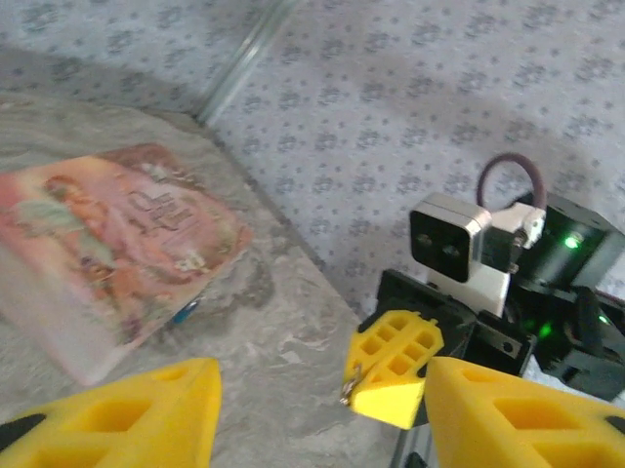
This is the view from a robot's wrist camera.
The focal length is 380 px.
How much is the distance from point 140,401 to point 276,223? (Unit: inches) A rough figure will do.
Estimated: 27 inches.

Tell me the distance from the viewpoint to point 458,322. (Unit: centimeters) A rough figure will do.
About 22 centimeters.

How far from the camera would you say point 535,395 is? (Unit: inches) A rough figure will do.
About 3 inches.

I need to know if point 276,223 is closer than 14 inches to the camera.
No

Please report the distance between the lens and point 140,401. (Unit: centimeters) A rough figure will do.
7 centimeters.

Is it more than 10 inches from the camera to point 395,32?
Yes

